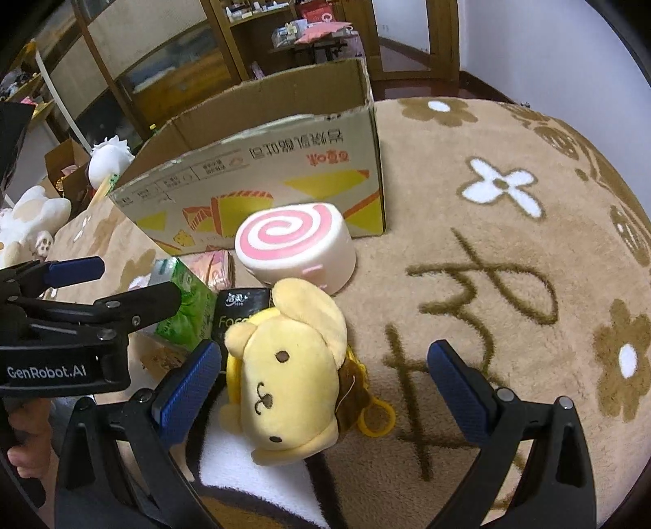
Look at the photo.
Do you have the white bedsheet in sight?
Nope.
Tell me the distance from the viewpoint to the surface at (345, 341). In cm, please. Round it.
~13cm.
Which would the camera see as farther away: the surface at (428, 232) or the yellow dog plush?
The surface at (428, 232).
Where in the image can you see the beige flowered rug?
(508, 252)
